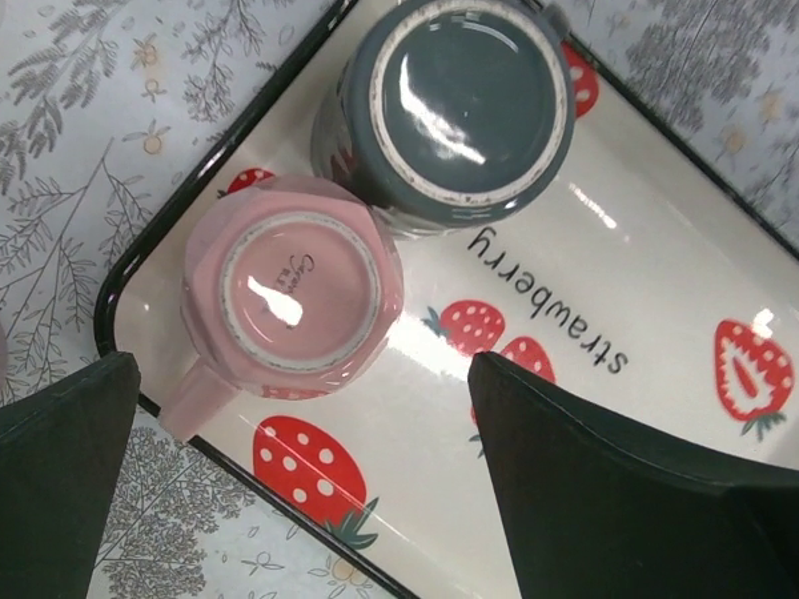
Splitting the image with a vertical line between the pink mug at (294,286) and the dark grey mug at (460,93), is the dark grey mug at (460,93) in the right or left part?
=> right
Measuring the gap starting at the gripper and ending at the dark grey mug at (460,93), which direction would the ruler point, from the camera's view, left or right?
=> right
